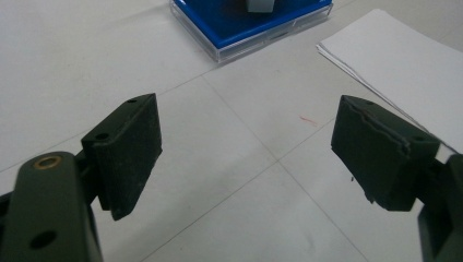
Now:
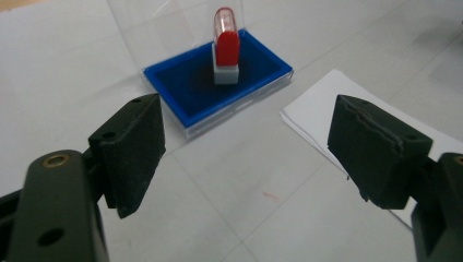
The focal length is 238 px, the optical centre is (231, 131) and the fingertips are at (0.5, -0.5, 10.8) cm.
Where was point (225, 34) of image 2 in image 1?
out of view
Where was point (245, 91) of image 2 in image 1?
[280, 19]
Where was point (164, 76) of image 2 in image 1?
[194, 3]
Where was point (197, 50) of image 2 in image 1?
out of view
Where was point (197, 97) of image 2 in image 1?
[229, 22]
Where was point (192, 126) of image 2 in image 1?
[225, 47]
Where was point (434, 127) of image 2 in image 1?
out of view
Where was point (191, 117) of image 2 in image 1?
[223, 39]
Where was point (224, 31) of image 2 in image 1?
out of view
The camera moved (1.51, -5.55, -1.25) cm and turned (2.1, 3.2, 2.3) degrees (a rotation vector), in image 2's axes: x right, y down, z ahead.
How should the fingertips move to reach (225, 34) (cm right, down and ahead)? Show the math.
Same point in image 1: out of view, so can't triangulate
Depth ≈ 19.3 cm
Right of the camera = (x − centre x) × depth / focal length = (225 − 231) × 19.3 / 238 = -0.5 cm
Down from the camera = (y − centre y) × depth / focal length = (34 − 131) × 19.3 / 238 = -7.9 cm
From the fingertips = (right, down, depth) − fingertips = (-0.5, -7.9, 19.3) − (0.5, -0.5, 10.8) = (-1.0, -7.4, 8.5) cm
Is that point where the fingertips would close? no
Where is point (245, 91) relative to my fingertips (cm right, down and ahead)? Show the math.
Same point in image 1: (280, 19)
Lens distortion: small
Corrected for the turn = (280, 19) rotated by (-2.1, -3.2, -2.3) degrees = (261, 29)
Shift in y = 29 − 91 = -62 px
Pixels from centre = 29 − 131 = -102 px
Depth = (focal length × move down − pixels from centre × move ahead) / shift = (238 × (-5.55) − (-102) × (-1.25)) / (-62) = (-1320.9 − 127.5) / (-62) = -1448.4 / (-62) = 23.4 cm
Right of the camera = (x − centre x) × depth / focal length = (245 − 231) × 23.4 / 238 = 1.4 cm
Down from the camera = (y − centre y) × depth / focal length = (91 − 131) × 23.4 / 238 = -3.9 cm
From the fingertips = (right, down, depth) − fingertips = (1.4, -3.9, 23.4) − (0.5, -0.5, 10.8) = (0.9, -3.4, 12.6) cm
Is that point where the fingertips would close? no
